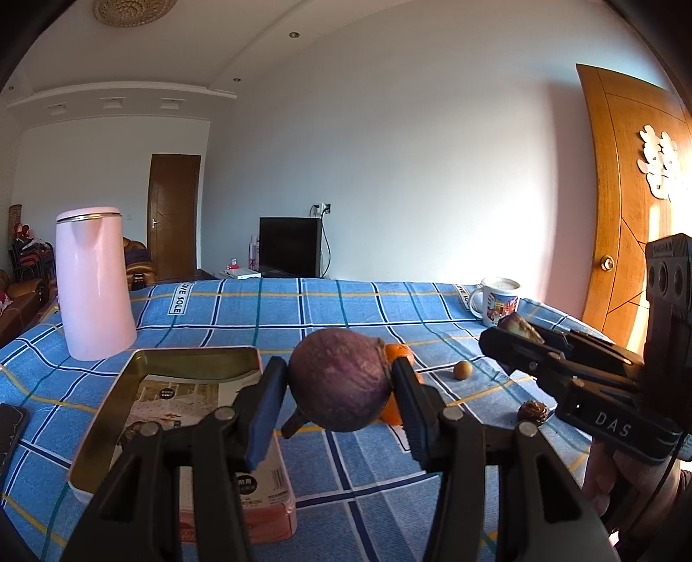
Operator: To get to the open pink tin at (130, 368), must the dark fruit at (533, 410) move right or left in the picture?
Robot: left
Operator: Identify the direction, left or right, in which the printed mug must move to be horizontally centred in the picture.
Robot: left
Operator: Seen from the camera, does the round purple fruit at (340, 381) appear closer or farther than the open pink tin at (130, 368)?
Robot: closer
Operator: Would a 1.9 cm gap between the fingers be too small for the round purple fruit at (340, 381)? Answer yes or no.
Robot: Yes.
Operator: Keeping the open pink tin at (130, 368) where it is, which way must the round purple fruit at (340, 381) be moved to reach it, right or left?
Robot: left
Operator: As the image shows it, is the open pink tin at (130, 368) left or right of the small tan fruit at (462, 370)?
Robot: left
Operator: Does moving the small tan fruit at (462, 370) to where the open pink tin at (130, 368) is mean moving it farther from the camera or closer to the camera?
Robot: closer
